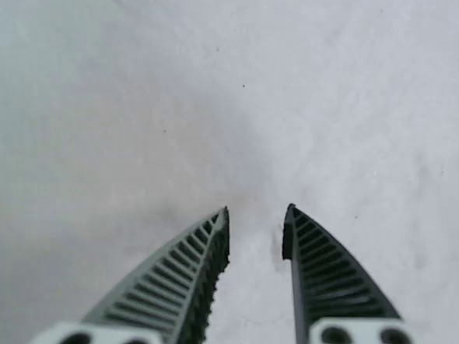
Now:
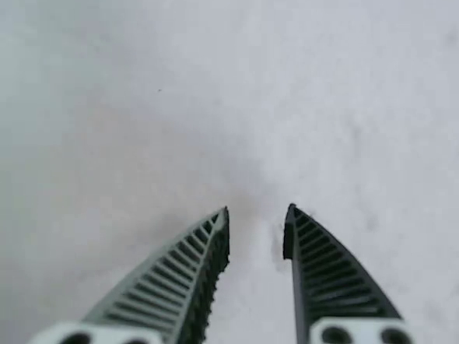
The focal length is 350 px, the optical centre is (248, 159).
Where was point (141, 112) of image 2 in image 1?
[218, 103]
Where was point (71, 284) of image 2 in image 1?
[114, 258]
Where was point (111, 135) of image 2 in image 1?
[184, 120]
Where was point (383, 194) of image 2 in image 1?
[436, 232]
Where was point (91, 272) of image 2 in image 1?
[136, 250]
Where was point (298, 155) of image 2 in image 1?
[362, 177]
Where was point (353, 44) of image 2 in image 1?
[435, 83]
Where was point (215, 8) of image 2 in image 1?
[311, 18]
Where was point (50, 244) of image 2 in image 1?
[100, 214]
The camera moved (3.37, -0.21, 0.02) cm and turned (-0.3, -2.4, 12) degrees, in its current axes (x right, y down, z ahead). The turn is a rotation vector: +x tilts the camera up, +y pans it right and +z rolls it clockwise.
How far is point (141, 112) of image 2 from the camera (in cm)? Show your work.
In image 1: (218, 103)
Lens distortion: small
Without the rotation = (218, 103) rotated by (0.3, 2.4, -12) degrees = (221, 107)
Parallax in x = 221 − 141 = 80 px
Pixels from centre = 221 − 248 = -27 px
Depth = (focal length × move right − pixels from centre × move ahead) / parallax = (350 × 3.37 − (-27) × 0.02) / 80 = (1179.5 − (-0.54)) / 80 = 1180.04 / 80 = 14.8 cm
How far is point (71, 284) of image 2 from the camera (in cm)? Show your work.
In image 1: (114, 258)
Lens distortion: small
Without the rotation = (114, 258) rotated by (0.3, 2.4, -12) degrees = (153, 278)
Parallax in x = 153 − 71 = 82 px
Pixels from centre = 153 − 248 = -95 px
Depth = (focal length × move right − pixels from centre × move ahead) / parallax = (350 × 3.37 − (-95) × 0.02) / 82 = (1179.5 − (-1.9)) / 82 = 1181.4 / 82 = 14.4 cm
